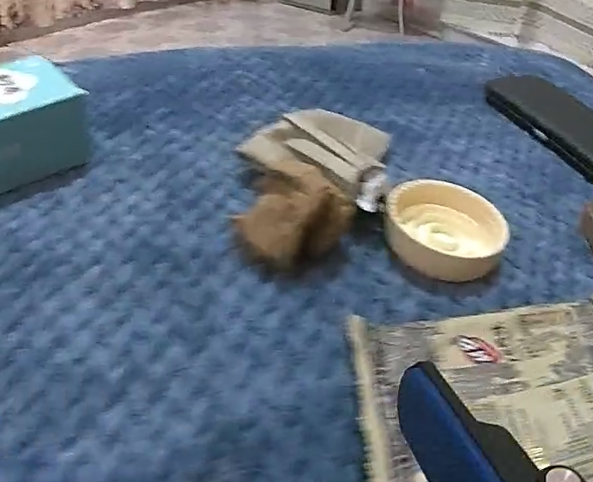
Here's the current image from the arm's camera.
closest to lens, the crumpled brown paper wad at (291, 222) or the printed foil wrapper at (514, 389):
the printed foil wrapper
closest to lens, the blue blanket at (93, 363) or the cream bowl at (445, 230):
the blue blanket
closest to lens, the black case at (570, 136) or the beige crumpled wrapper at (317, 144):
the beige crumpled wrapper
